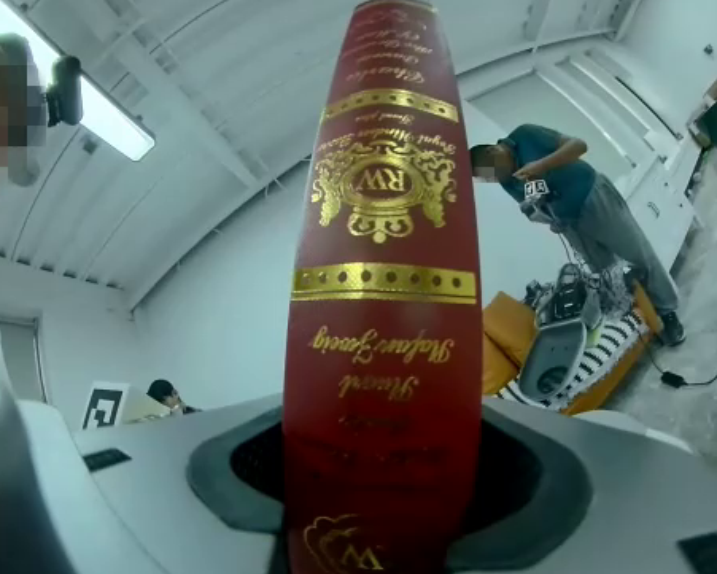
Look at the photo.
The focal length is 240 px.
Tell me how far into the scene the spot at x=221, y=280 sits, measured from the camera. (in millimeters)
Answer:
It's about 2036mm away.
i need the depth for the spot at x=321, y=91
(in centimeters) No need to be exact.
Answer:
Depth: 166cm.
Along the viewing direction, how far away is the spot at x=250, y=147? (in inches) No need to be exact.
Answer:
It's 70in away.
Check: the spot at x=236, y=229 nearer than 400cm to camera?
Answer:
yes
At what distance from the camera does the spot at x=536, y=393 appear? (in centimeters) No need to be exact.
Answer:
89cm.
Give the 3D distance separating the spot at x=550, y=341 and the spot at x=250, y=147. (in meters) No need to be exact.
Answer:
About 2.56m, straight-line.
